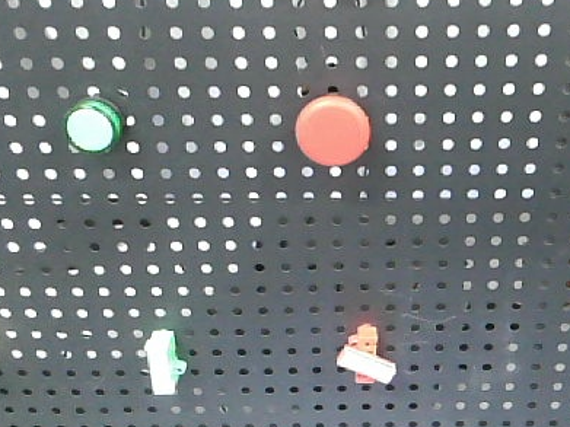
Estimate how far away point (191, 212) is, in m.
0.414
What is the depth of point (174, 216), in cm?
41.5
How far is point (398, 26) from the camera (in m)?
0.371
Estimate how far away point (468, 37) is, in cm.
37.3
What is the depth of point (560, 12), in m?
0.370
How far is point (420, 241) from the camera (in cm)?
42.8
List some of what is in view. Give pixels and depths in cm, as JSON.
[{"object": "red white small knob", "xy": [360, 356], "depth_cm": 44.8}, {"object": "black perforated pegboard panel", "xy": [250, 196], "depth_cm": 41.0}, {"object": "green white small knob", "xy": [166, 366], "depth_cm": 44.4}]
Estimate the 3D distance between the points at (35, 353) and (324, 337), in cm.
18.6
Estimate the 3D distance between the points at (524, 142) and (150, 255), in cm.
22.7
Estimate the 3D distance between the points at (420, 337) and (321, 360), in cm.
6.6
